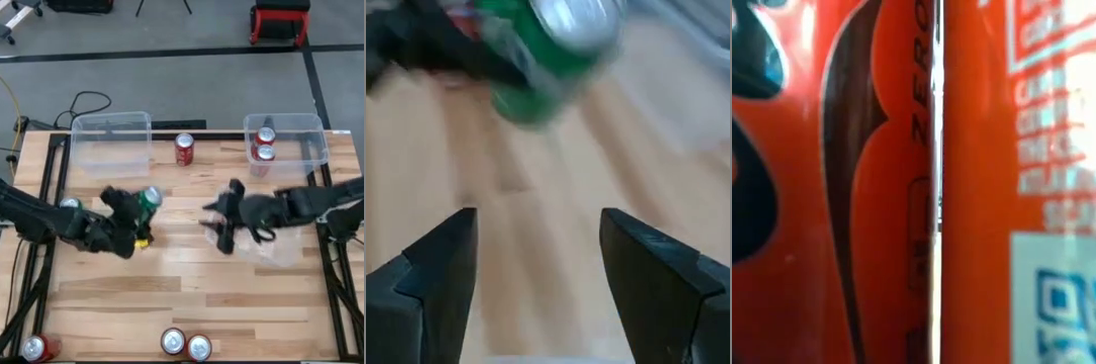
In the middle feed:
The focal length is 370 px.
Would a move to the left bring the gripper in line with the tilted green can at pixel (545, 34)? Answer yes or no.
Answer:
no
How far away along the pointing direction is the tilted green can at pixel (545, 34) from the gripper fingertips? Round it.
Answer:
It's 11 centimeters.
